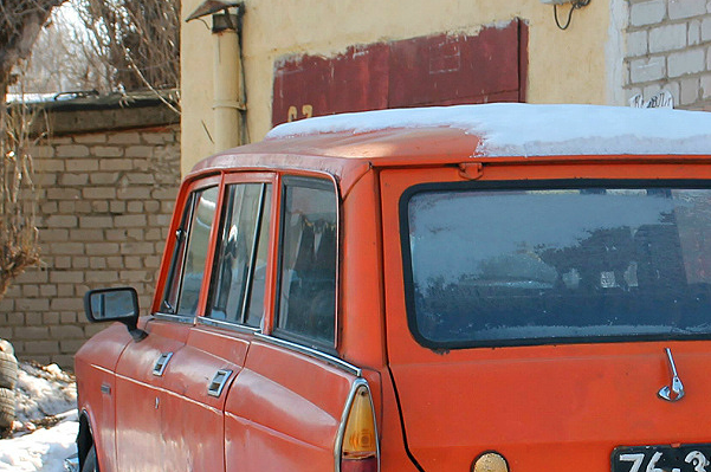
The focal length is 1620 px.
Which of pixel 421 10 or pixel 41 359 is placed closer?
pixel 421 10

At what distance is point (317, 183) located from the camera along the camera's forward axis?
4643mm

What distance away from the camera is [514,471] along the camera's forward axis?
4003 mm

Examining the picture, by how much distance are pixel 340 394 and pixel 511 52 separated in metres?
6.67

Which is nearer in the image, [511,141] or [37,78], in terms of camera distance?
[511,141]

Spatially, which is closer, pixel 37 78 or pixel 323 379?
pixel 323 379

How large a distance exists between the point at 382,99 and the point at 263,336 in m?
7.13

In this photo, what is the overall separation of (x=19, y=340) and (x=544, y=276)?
1466cm

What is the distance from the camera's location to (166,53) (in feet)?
83.8

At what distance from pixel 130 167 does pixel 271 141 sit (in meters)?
13.2

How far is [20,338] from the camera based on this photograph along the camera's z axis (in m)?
18.4

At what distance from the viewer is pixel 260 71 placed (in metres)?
13.6

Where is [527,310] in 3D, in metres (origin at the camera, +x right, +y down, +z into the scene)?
(0.46, 0.20, 4.31)

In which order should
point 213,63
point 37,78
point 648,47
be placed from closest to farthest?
point 648,47
point 213,63
point 37,78

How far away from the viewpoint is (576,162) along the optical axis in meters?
4.47

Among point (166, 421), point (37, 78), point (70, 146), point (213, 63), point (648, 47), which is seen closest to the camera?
point (166, 421)

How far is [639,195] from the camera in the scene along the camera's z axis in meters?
4.48

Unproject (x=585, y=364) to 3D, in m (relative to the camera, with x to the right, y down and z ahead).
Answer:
(0.59, 0.33, 4.12)

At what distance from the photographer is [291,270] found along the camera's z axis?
15.5 ft

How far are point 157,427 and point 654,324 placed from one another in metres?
1.88

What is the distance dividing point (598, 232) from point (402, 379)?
765 millimetres

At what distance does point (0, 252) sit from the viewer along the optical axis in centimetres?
1658

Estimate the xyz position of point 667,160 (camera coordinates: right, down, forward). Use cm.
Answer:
(87, -21, 450)
